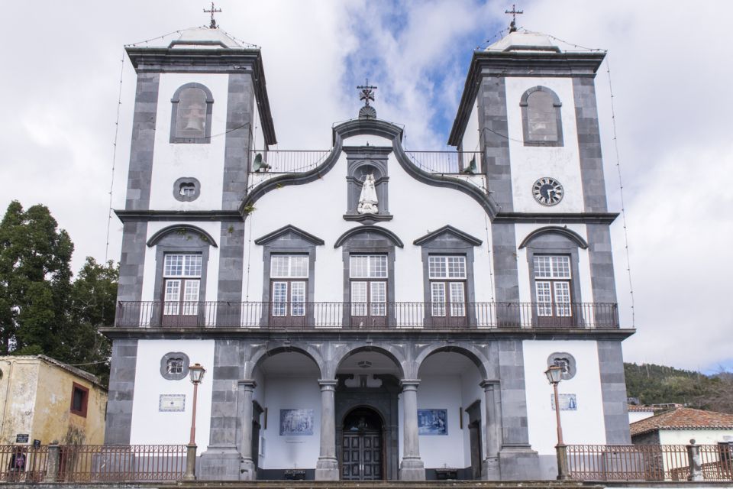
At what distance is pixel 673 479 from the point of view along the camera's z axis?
1972 cm

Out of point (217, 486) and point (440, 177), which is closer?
point (217, 486)

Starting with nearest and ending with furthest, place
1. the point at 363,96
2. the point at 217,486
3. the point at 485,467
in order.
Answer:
the point at 217,486
the point at 485,467
the point at 363,96

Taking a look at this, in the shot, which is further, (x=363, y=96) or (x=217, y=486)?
(x=363, y=96)

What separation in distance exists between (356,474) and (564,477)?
25.2ft

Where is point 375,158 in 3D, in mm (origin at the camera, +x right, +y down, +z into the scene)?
(265, -2593, 24078)

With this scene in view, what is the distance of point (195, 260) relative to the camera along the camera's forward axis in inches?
903

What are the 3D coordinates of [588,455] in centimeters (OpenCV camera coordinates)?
(579, 551, 2081)

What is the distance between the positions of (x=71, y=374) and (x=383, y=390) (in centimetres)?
1088

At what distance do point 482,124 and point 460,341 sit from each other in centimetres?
709

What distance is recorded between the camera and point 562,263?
23.2m

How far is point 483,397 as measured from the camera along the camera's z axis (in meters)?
22.3

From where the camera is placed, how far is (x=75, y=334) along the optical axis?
113ft

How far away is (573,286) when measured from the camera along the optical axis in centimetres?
2294

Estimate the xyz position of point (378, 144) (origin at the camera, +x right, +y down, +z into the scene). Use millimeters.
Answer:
(360, -3050, 24234)

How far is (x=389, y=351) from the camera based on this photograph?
21.9 metres

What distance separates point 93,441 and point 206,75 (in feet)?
47.6

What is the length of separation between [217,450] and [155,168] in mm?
8506

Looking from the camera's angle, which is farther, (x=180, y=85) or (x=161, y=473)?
(x=180, y=85)

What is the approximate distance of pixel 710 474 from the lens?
19.8 meters

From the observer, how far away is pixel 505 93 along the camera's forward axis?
24.9 m

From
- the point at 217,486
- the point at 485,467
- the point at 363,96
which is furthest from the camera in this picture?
the point at 363,96

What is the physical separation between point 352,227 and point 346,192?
3.71ft
